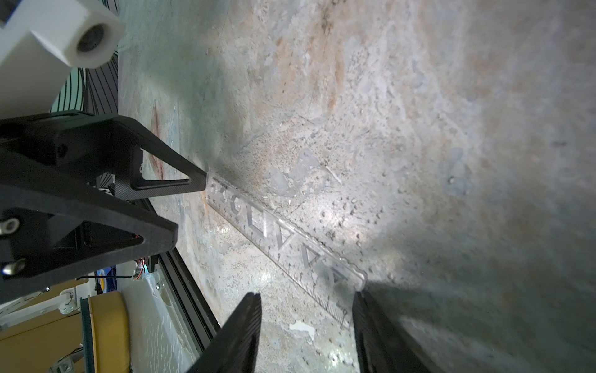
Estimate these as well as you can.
Operator: which one closer to camera, point (133, 180) or point (286, 331)?
Robot: point (286, 331)
Operator: If you stretched a string from the ruler located at (284, 246) straight to point (327, 199), how long would it be?
Robot: roughly 0.043 metres
Operator: Measure point (268, 69) to point (206, 50), straight line.
Robot: Straight line: 0.080 metres.
Operator: From the camera, how far is the ruler located at (284, 246)?
Robot: I'd say 0.125 metres.
